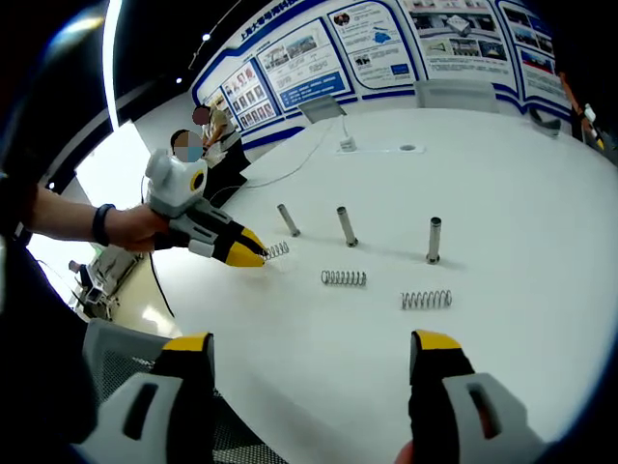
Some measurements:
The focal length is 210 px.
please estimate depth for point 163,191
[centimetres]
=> 18.3 centimetres or so.
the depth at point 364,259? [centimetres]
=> Depth: 24.7 centimetres.
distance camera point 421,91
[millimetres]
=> Point 421,91 sits about 689 millimetres away.
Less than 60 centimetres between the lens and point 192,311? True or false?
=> true
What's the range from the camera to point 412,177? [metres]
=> 0.337 metres.
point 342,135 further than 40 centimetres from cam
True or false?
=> true
